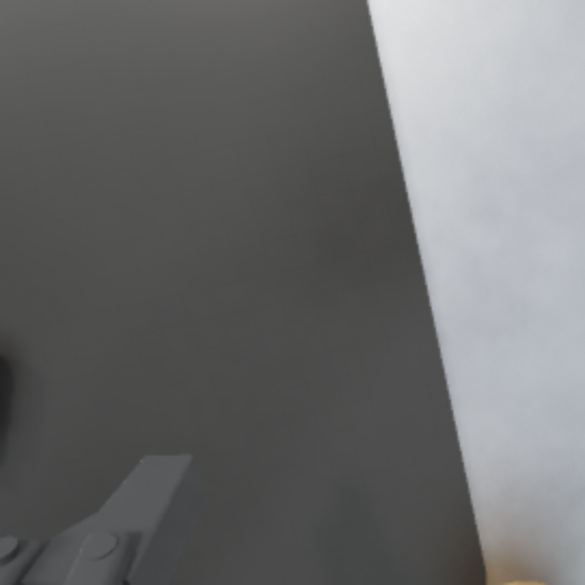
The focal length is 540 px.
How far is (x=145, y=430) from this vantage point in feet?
0.738

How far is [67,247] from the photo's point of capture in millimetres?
205

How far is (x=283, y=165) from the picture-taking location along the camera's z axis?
0.185m

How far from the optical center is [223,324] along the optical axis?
206 mm

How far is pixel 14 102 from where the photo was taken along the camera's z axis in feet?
0.630

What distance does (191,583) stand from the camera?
247 millimetres

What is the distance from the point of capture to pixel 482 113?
0.565 feet

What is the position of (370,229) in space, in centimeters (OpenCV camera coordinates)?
(2.9, -2.2, 18.8)

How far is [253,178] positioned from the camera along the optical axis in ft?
0.618

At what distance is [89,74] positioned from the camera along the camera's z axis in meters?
0.186
